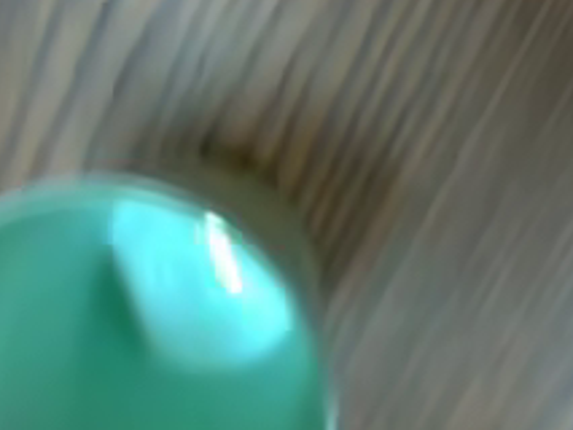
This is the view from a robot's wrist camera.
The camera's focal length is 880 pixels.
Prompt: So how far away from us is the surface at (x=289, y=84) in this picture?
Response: 20.3 cm.

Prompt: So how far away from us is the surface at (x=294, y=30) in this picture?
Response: 20.1 cm.

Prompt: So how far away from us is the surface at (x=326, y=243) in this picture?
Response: 21.2 cm.

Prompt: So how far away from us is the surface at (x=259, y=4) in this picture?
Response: 20.0 cm.

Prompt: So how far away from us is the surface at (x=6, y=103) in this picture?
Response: 21.2 cm.

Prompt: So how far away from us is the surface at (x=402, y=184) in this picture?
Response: 20.6 cm.

